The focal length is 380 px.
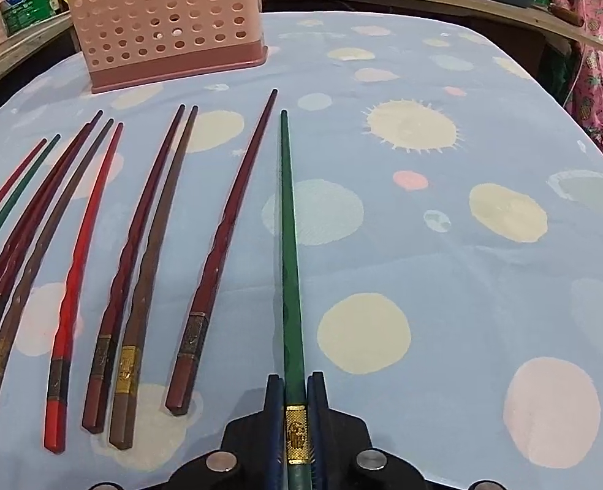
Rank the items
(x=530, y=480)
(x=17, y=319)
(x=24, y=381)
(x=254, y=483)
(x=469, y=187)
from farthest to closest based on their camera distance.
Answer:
(x=469, y=187)
(x=17, y=319)
(x=24, y=381)
(x=530, y=480)
(x=254, y=483)

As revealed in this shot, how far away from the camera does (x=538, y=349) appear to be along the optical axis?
129mm

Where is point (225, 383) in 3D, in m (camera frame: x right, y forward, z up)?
(-0.027, 0.128, -0.049)

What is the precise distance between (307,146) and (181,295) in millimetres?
119

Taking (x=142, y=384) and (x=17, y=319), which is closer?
(x=142, y=384)

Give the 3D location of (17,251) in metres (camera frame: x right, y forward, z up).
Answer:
(-0.165, 0.177, 0.002)

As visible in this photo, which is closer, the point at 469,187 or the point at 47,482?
the point at 47,482

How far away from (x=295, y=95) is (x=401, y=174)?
0.119 meters

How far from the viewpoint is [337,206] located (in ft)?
0.615

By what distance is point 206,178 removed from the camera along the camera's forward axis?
0.209 m

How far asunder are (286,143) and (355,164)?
0.147ft

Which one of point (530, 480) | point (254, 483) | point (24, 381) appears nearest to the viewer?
point (254, 483)

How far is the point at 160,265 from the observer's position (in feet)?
0.550

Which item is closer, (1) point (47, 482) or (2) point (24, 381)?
(1) point (47, 482)

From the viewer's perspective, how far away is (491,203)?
0.186 meters

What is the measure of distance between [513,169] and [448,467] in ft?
0.594

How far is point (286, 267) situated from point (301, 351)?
0.132 feet

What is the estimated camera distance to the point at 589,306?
14.0cm

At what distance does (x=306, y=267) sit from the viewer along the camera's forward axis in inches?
6.39

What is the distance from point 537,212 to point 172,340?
0.640ft

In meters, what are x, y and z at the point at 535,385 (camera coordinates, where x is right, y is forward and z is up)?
(0.090, 0.118, -0.051)

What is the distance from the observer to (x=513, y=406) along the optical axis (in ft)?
0.374

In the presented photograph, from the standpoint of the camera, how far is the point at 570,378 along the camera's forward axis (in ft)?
0.388
